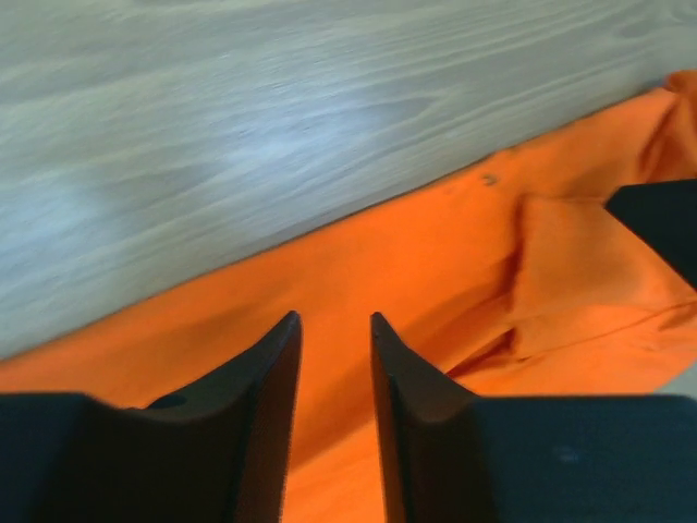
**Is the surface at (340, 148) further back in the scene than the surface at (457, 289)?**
No

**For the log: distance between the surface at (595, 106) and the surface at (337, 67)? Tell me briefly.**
Estimated: 174 mm.

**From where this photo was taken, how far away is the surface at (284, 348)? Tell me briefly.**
Around 107 mm.

